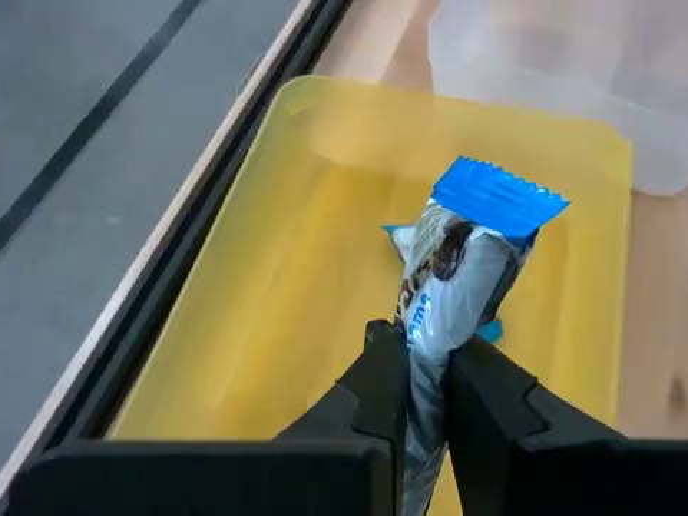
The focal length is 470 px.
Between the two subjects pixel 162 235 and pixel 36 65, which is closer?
pixel 162 235

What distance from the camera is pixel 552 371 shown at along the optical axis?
23.5 cm

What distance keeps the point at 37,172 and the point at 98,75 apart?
40.8 centimetres

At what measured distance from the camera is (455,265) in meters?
0.085

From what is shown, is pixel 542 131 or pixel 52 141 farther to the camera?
pixel 52 141

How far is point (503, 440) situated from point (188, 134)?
1.555 meters

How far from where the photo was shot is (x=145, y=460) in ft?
0.119

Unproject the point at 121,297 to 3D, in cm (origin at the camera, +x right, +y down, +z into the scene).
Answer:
(-12.8, 2.3, 27.8)

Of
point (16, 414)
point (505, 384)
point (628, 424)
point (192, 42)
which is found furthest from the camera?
point (192, 42)

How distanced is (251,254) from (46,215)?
4.570 feet

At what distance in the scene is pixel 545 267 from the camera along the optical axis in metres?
0.260

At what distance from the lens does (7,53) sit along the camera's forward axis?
1742 mm

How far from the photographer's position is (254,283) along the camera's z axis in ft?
0.893

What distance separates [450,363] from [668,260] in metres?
0.238

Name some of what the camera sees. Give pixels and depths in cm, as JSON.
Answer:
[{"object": "shallow yellow plastic bin", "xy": [346, 215], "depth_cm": 29.2}, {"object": "blue-and-silver wrapped mini bar", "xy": [469, 245], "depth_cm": 8.4}]

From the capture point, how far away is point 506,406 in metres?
0.066

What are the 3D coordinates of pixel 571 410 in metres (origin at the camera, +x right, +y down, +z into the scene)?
(0.032, 0.022, 0.063)

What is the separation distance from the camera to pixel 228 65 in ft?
5.218
